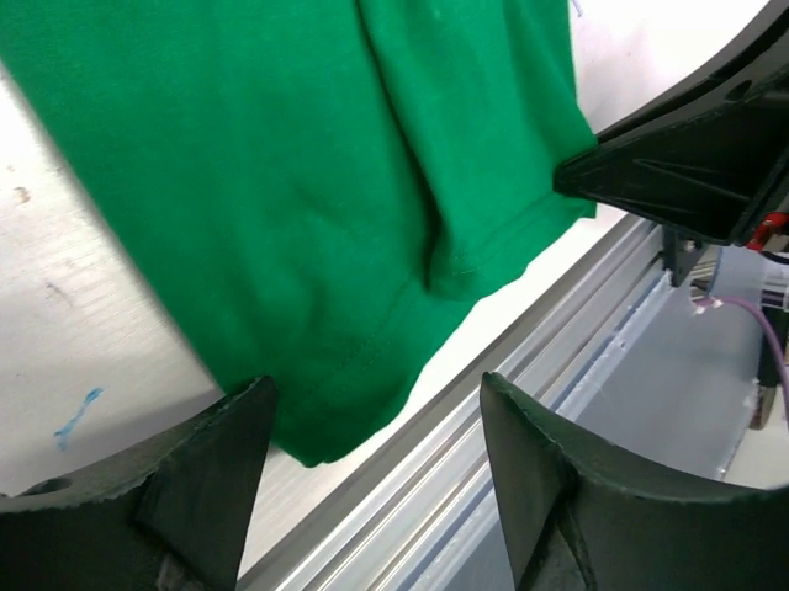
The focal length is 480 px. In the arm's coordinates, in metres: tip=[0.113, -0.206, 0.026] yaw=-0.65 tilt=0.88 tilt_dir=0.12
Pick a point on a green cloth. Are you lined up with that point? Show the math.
Green cloth: at (318, 172)
Spot straight below the gripper: (334, 357)
Gap right in the picture ~ -0.002 m
Gap up in the picture ~ 0.061 m
Picture right, in the arm's axes = (cos(yaw), sin(yaw)) = (cos(-0.65), sin(-0.65)) = (0.796, -0.605)
Picture up, in the arm's axes = (-sin(yaw), cos(yaw)) = (0.605, 0.796)
Move = gap right * picture right + gap up * picture up = -0.002 * (0.796, -0.605) + 0.061 * (0.605, 0.796) = (0.035, 0.050) m
New position = tip + move = (0.113, -0.206) + (0.035, 0.050) = (0.148, -0.156) m
Length of the move = sqrt(0.035**2 + 0.050**2) = 0.061 m
Lined up (within 0.02 m)? 0.061 >= 0.02, so no
